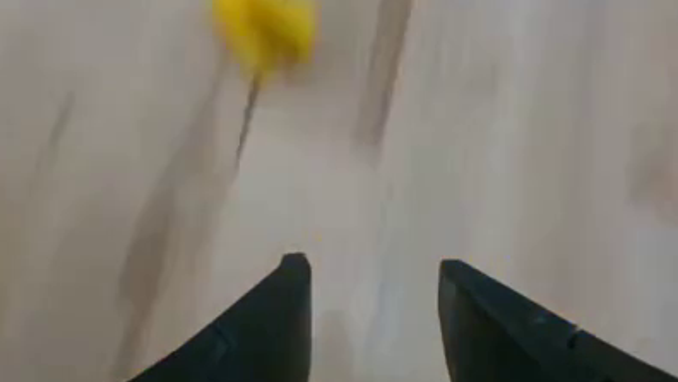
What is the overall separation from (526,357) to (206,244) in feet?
0.470

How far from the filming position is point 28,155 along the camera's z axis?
19.4 centimetres

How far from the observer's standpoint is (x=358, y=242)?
8.08 inches

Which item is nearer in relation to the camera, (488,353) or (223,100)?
(488,353)

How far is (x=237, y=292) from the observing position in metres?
0.190

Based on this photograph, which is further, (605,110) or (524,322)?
(605,110)

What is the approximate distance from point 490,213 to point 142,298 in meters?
0.133

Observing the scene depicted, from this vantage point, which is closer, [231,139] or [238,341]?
[238,341]

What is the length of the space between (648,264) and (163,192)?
191 mm

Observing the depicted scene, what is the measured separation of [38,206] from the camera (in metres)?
0.188

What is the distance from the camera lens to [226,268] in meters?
0.193

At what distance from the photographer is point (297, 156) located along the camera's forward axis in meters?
0.213

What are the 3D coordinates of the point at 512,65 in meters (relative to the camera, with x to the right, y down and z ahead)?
(0.077, -0.056, 0.248)

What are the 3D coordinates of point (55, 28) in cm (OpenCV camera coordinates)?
(-11.1, -6.4, 21.3)

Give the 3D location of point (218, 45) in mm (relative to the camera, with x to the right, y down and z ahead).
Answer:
(-49, -59, 224)

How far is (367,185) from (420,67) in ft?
0.202

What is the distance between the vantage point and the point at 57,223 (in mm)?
187

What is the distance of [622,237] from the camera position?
22.7 cm

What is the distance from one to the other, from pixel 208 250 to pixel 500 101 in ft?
0.453

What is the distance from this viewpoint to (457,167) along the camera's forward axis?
22.5cm

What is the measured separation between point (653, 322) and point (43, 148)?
23.8 centimetres
